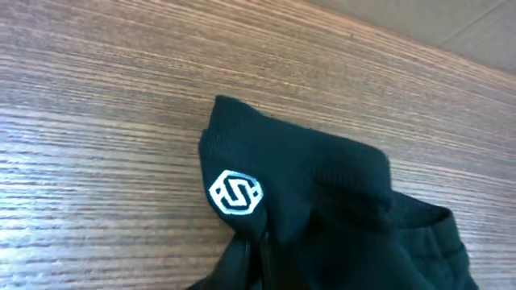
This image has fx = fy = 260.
Before I do anything, I need to know how wide the white logo is. Measure in cm.
Answer:
1.8cm
Quick one: depth of the white logo?
[A] 21.0cm [B] 9.8cm [C] 44.9cm
Answer:
[B] 9.8cm
Looking at this photo, what's the depth of the black fabric?
[A] 32.0cm [B] 19.0cm [C] 11.3cm [D] 53.8cm
Answer:
[C] 11.3cm
